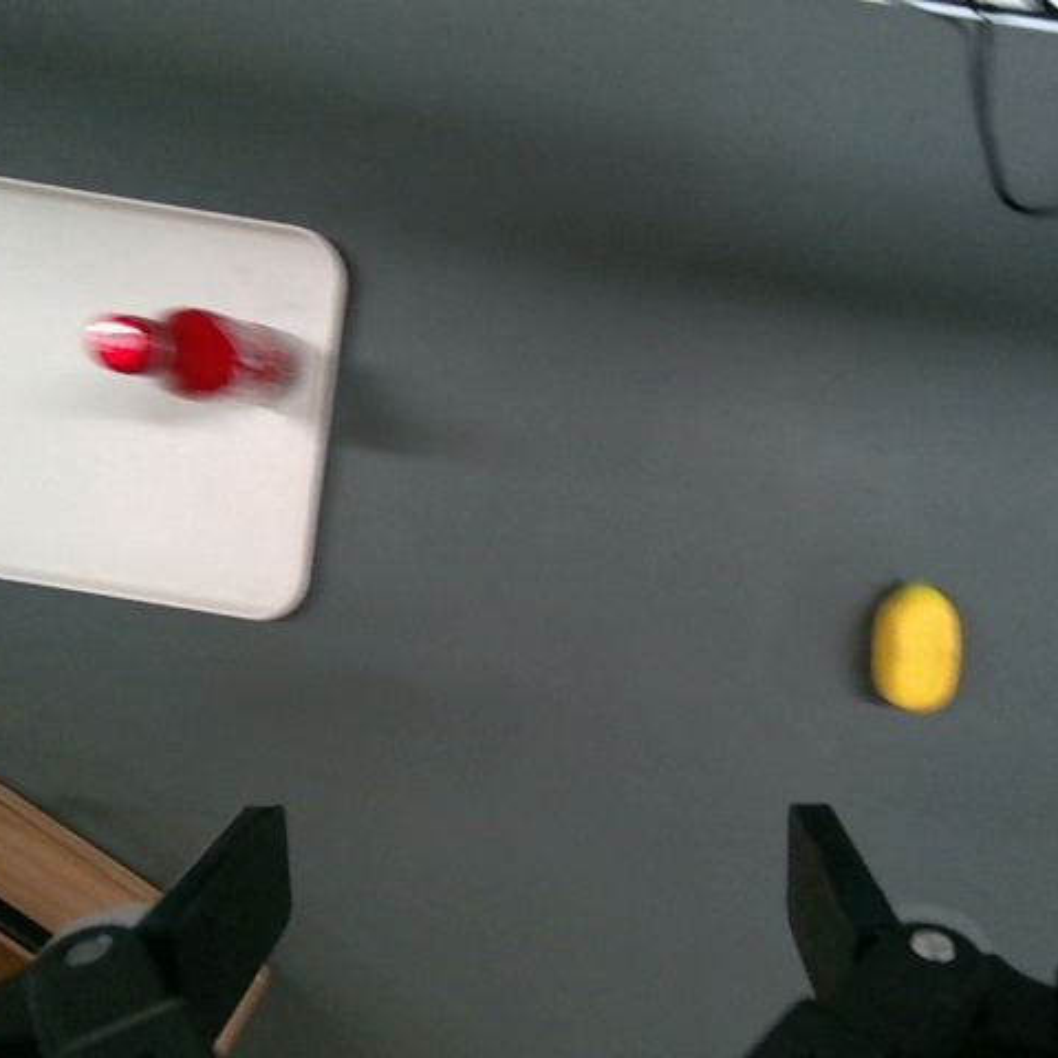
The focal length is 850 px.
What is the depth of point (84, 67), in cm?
54.3
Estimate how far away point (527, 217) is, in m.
0.560
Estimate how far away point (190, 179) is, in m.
0.552
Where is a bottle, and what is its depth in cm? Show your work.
Position in the image: (206, 353)
Edge pixels: (186, 393), (192, 309)
Span in the image = √((192 - 186)² + (393 - 309)²) = 84 px
True span ≈ 4.4 cm
Distance from the camera = focal length · true span / span in the image = 850 · 4.4 / 84 = 44.5 cm
